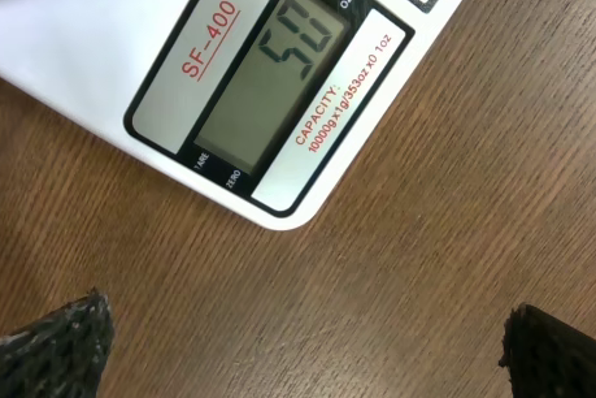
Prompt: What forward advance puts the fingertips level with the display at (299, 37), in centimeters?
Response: 5.1

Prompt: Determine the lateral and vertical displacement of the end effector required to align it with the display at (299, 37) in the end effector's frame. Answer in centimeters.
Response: left: 0.4 and up: 5.5

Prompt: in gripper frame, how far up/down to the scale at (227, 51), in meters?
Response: up: 0.052

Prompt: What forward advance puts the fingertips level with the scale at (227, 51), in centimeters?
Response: 4.7

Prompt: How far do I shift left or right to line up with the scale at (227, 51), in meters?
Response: left: 0.024

